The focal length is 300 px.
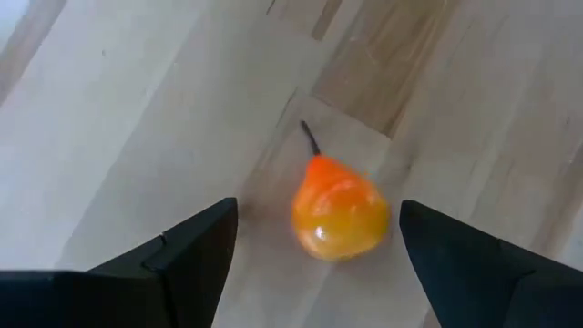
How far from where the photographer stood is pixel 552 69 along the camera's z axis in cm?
12.3

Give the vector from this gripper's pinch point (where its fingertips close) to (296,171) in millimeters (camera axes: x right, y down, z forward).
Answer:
(-9, -17, 1)

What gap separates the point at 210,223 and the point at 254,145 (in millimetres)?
36

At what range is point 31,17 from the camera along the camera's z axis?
10.3 cm

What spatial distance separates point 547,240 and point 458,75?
0.077 meters

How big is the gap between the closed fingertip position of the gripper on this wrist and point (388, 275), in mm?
35

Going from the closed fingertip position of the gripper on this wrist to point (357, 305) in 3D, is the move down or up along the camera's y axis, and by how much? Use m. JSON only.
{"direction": "down", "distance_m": 0.033}

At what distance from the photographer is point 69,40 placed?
0.340 feet

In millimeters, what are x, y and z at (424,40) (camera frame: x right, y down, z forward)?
(53, -51, 118)

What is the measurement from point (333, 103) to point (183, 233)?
71 mm

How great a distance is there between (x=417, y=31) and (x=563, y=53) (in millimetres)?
65

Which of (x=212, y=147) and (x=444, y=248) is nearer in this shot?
(x=444, y=248)

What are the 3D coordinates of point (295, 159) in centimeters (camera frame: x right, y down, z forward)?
(0.1, -0.3, 11.1)

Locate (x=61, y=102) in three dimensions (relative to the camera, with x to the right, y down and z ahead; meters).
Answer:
(-0.082, -0.023, 0.103)

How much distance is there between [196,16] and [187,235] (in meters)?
0.081

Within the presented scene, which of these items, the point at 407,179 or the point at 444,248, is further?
the point at 407,179

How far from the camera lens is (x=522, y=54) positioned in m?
0.122

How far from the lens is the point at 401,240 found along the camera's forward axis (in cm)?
11.4

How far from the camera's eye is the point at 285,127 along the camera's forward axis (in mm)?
111

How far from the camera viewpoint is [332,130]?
112mm

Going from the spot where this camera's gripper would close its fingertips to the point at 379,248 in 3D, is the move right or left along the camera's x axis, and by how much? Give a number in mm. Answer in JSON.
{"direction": "right", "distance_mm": 23}

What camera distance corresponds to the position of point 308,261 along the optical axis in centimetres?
11.0

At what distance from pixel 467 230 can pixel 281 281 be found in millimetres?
64

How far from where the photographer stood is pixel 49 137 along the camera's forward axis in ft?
0.334
